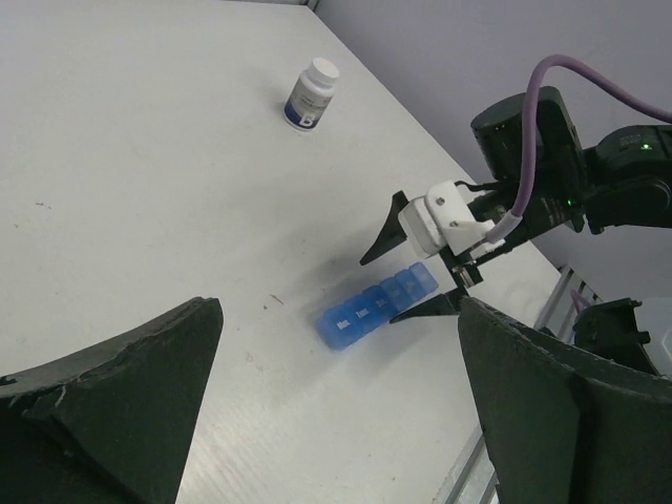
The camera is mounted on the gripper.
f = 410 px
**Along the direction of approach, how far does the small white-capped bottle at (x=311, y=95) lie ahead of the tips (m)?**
~0.414m

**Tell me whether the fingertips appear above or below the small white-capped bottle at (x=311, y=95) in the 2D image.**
below

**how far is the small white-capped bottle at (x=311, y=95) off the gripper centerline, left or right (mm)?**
38mm to the left

